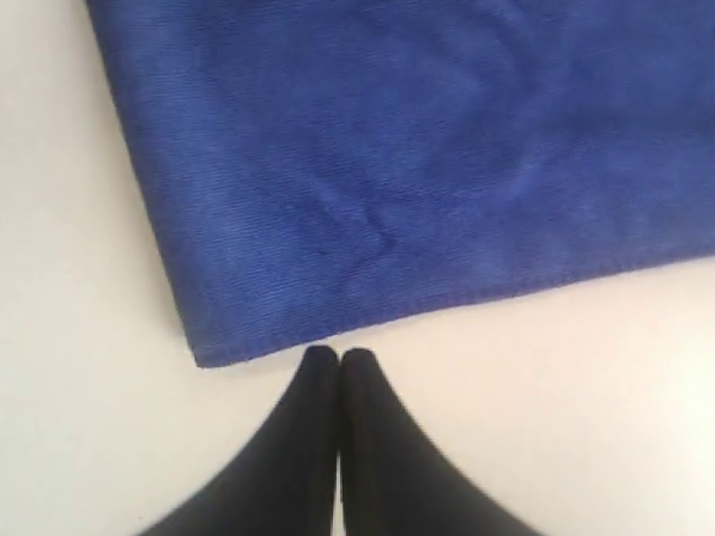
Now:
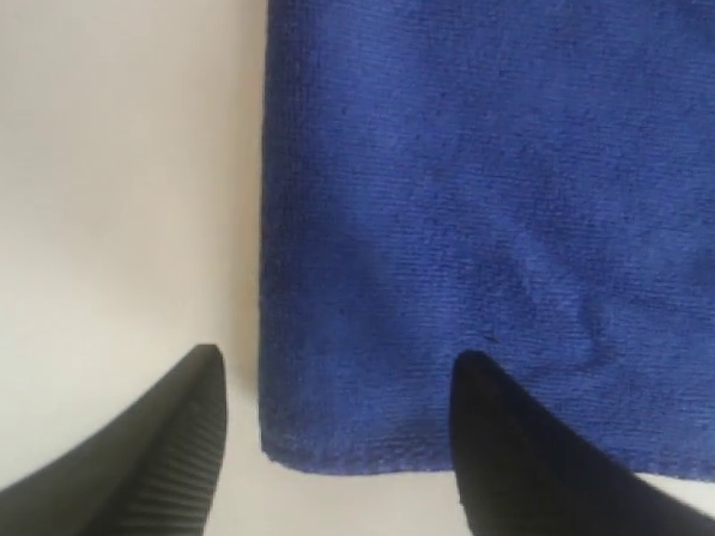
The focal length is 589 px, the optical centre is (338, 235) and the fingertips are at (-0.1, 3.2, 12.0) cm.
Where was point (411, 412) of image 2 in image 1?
[283, 311]
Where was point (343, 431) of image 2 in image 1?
[239, 332]
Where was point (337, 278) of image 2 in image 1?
[206, 240]
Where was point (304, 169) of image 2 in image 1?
[162, 179]
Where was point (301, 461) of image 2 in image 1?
[218, 359]
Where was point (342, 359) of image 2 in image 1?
[224, 288]
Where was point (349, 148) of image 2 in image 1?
[186, 159]
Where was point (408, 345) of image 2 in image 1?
[269, 270]
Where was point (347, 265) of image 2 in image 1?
[210, 230]
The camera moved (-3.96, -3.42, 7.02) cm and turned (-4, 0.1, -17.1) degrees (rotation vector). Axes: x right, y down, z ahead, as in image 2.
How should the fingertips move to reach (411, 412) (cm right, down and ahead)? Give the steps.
In image 1: (283, 311)
Lens distortion: small
Without the rotation = (283, 311) rotated by (4, -0.1, 17.1) degrees = (269, 251)
Parallax in y = 251 - 412 = -161 px
Pixels from centre = 251 - 235 = 16 px
Depth = (focal length * move down - pixels from centre * move ahead) / parallax = (589 * (-3.42) - 16 * 7.02) / (-161) = (-2014.38 - 112.32) / (-161) = -2126.7 / (-161) = 13.2 cm
Right of the camera = (x - centre x) * depth / focal length = (411 - 338) * 13.2 / 589 = 1.6 cm
Down from the camera = (y - centre y) * depth / focal length = (412 - 235) * 13.2 / 589 = 4.0 cm
Offset = (right, down, depth) - fingertips = (1.6, 4.0, 13.2) - (-0.1, 3.2, 12.0) = (1.7, 0.8, 1.2) cm
Between the fingers? maybe
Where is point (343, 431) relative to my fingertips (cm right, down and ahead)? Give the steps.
In image 1: (239, 332)
Lens distortion: small
Without the rotation = (239, 332) rotated by (4, -0.1, 17.1) degrees = (221, 258)
Parallax in y = 258 - 431 = -173 px
Pixels from centre = 258 - 235 = 23 px
Depth = (focal length * move down - pixels from centre * move ahead) / parallax = (589 * (-3.42) - 23 * 7.02) / (-173) = (-2014.38 - 161.46) / (-173) = -2175.84 / (-173) = 12.6 cm
Right of the camera = (x - centre x) * depth / focal length = (343 - 338) * 12.6 / 589 = 0.1 cm
Down from the camera = (y - centre y) * depth / focal length = (431 - 235) * 12.6 / 589 = 4.2 cm
Offset = (right, down, depth) - fingertips = (0.1, 4.2, 12.6) - (-0.1, 3.2, 12.0) = (0.2, 1.0, 0.6) cm
Between the fingers? maybe
